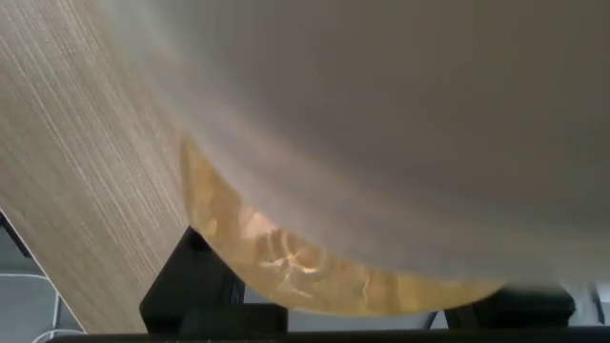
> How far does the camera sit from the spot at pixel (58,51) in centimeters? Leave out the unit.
30.5
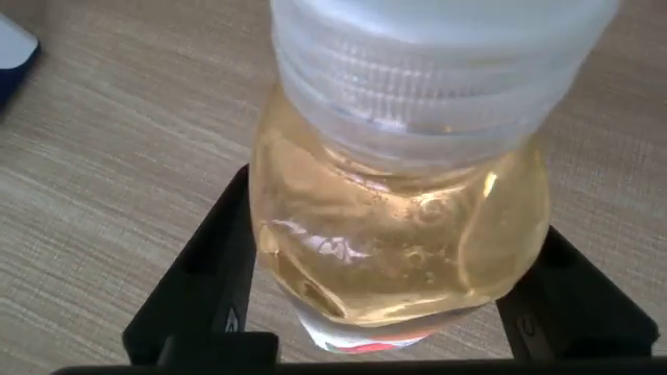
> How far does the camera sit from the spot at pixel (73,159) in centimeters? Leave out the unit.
22.6
